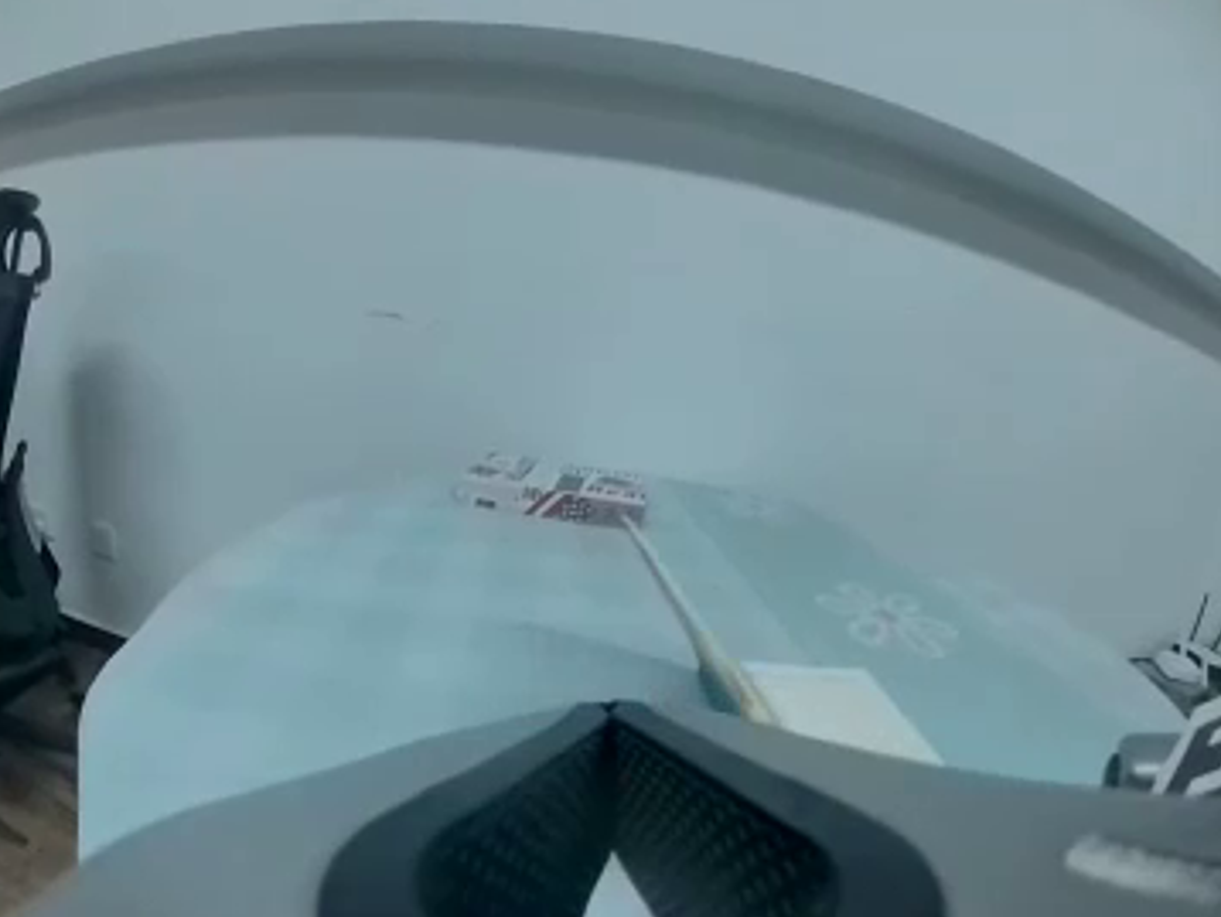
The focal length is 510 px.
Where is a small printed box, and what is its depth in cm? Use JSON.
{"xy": [503, 482], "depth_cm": 70.1}
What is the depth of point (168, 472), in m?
1.014
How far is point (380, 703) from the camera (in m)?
0.303
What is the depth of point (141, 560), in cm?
106.7
